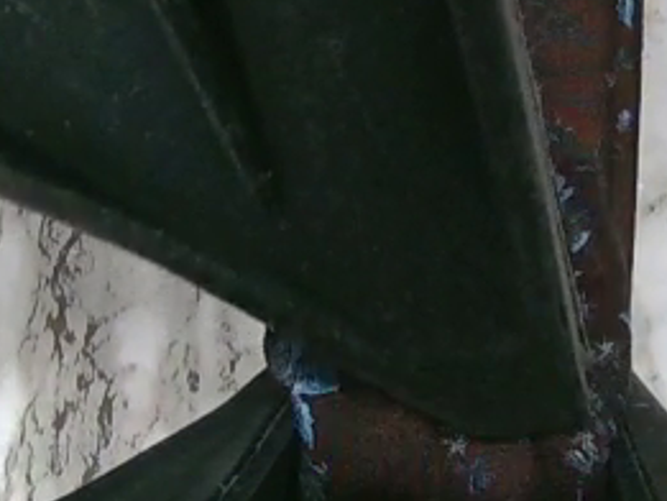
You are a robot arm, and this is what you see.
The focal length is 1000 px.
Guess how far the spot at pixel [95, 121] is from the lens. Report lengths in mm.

Roughly 85 mm from the viewpoint.

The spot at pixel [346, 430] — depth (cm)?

That's 11.2 cm.

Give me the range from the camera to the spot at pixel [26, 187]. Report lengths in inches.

3.4 in.

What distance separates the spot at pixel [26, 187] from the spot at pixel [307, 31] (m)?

Around 0.027 m, point to point.

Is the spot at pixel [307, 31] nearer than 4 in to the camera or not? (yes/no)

Yes

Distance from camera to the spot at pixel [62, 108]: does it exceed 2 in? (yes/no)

Yes

